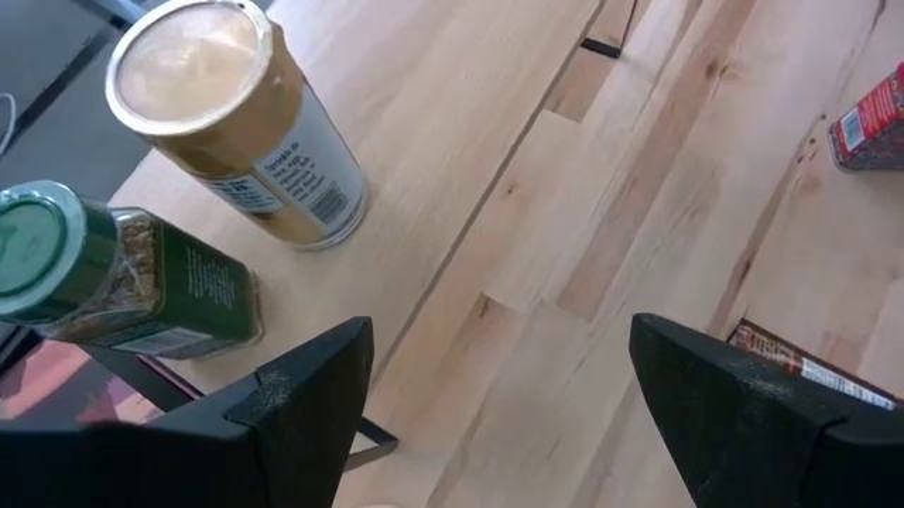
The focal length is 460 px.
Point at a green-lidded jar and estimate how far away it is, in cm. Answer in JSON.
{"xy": [106, 284], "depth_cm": 14.6}
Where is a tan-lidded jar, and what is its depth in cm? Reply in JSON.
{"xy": [233, 119], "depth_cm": 14.2}
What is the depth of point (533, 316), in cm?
36.5
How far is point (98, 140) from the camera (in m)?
1.480
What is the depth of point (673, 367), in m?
0.088
